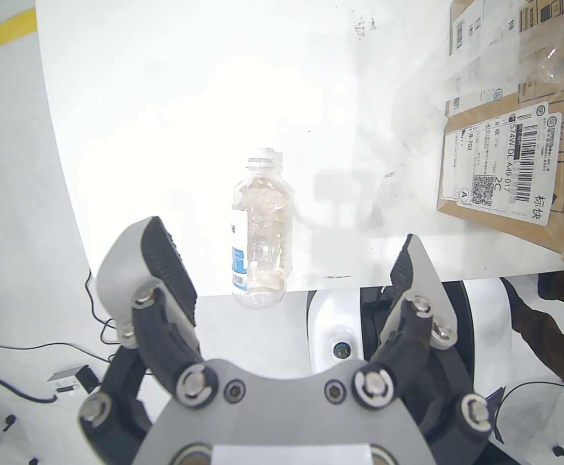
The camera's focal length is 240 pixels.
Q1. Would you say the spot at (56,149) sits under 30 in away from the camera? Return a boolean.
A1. False

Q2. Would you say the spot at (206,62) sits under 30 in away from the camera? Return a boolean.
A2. True

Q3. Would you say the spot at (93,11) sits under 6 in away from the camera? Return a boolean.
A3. False

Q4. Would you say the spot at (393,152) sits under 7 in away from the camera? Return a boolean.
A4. False

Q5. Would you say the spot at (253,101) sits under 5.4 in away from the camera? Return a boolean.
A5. False

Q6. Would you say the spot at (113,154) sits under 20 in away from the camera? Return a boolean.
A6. True

